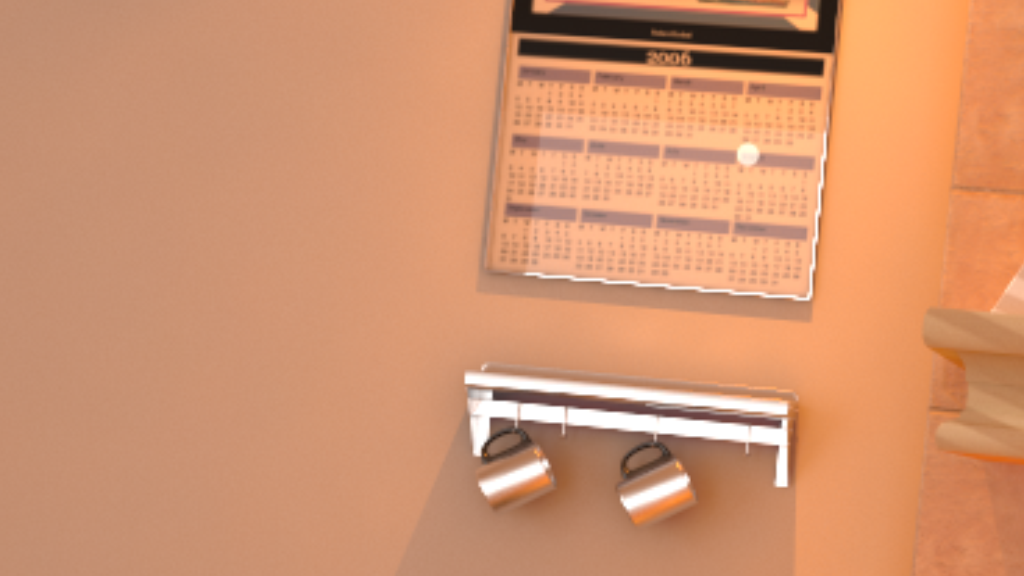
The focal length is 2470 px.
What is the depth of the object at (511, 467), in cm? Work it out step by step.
Edges: (477, 482), (547, 457)
True size ≈ 9.2 cm
Apparent size = sqrt((547 - 477)^2 + (482 - 457)^2) = 74 px
Depth = focal length * true size / apparent size = 2470 * 9.2 / 74 = 307.1 cm
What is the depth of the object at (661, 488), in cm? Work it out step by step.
Edges: (636, 446), (668, 518)
True size ≈ 9.5 cm
Apparent size = sqrt((668 - 636)^2 + (518 - 446)^2) = 79 px
Depth = focal length * true size / apparent size = 2470 * 9.5 / 79 = 297.0 cm
